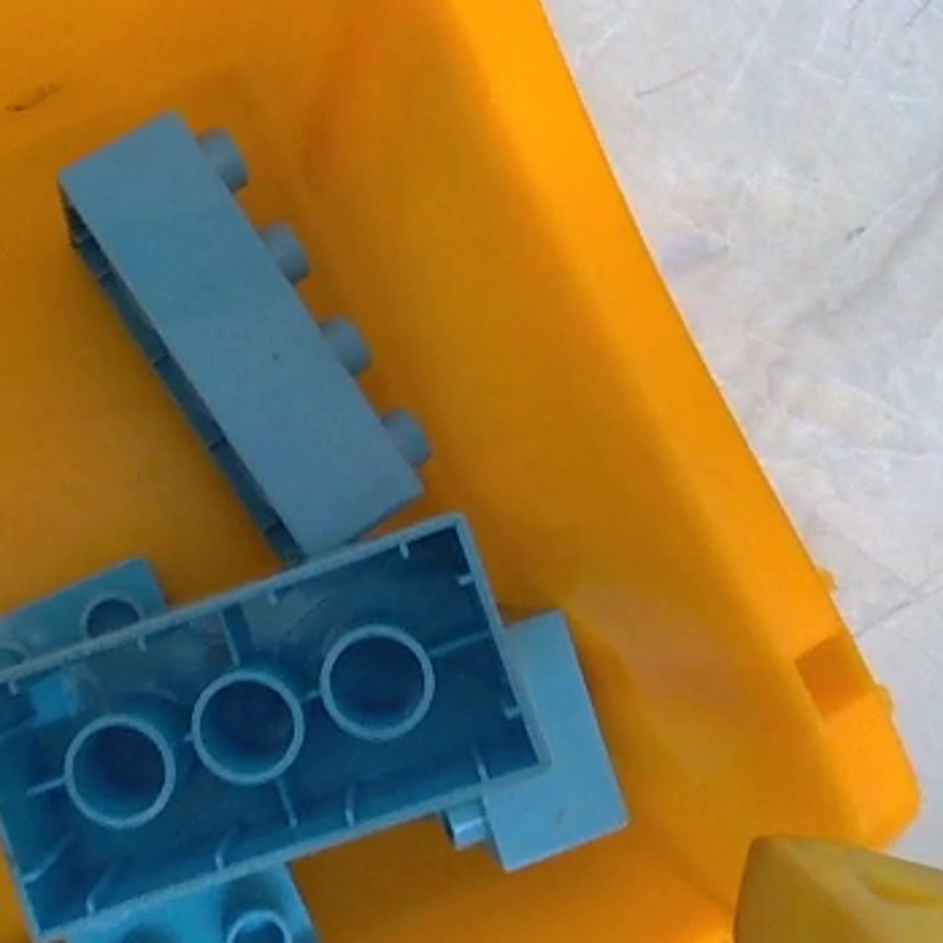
If you convert top-origin pixel y to y-up coordinates using y' = height - y, which has the smaller y', the upside-down brick @ (252, 752) or the long brick @ (239, 333)?
A) the upside-down brick
B) the long brick
A
Was the camera aimed too far left to have the yellow-orange bin @ (630, 306) centred?
A) yes
B) no
A
If you cropped rows off the top of the photo one at a time, which of the upside-down brick @ (252, 752) or the long brick @ (239, 333) would disappear first?
A) the long brick
B) the upside-down brick
A
